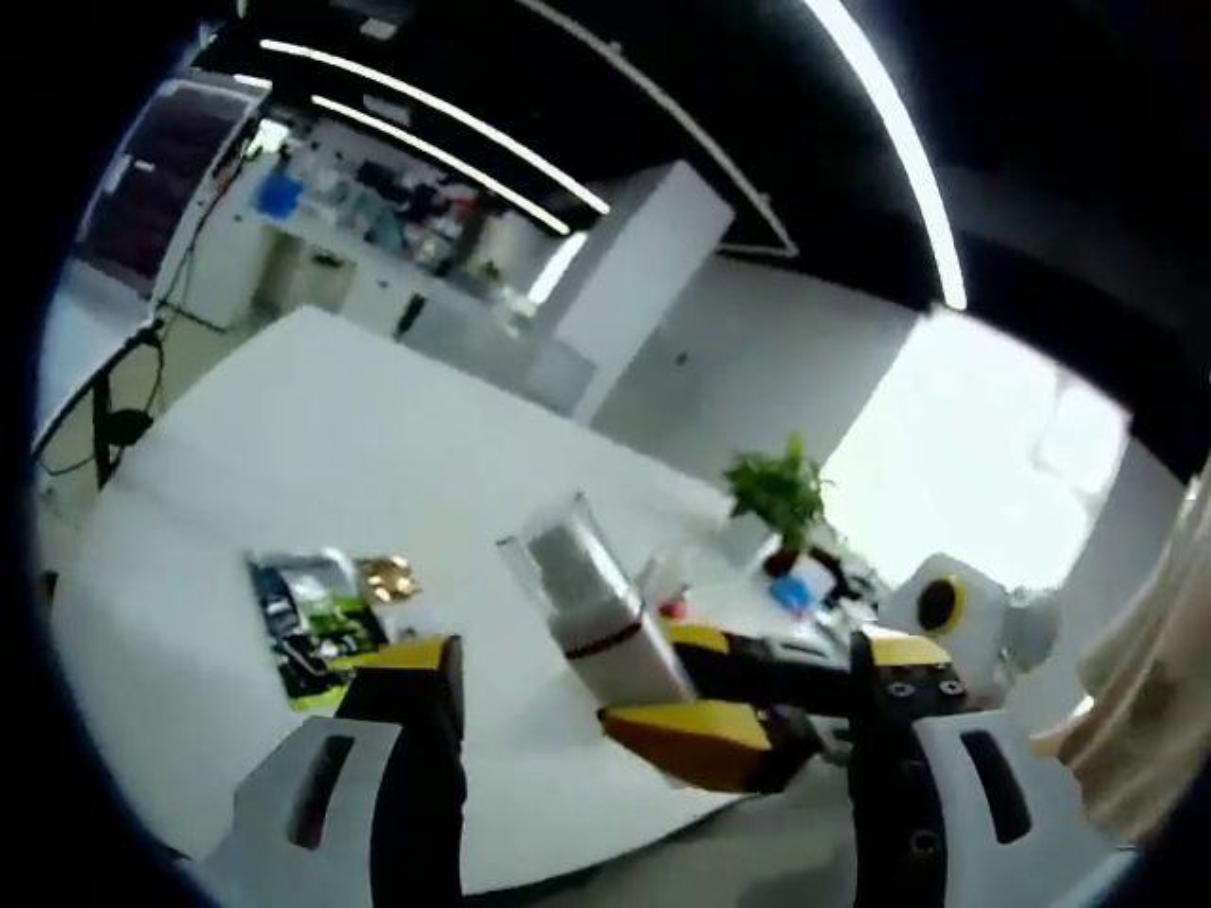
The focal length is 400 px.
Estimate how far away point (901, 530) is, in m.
1.95
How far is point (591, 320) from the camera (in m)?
2.75
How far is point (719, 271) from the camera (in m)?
3.44
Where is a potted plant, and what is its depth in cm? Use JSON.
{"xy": [776, 487], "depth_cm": 109.5}
